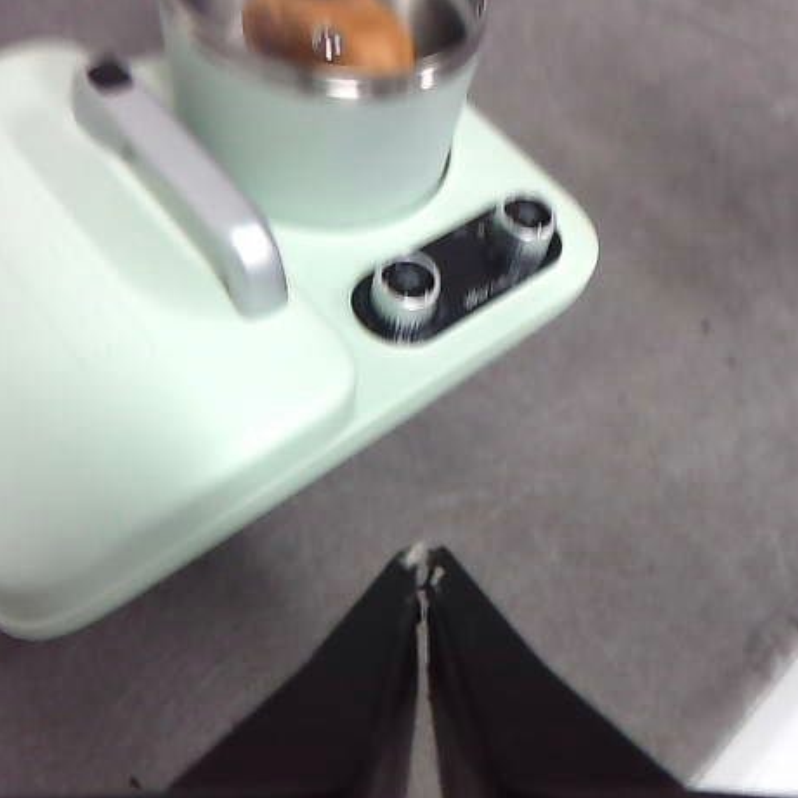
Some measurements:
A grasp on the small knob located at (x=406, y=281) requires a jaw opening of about 0.032 meters.
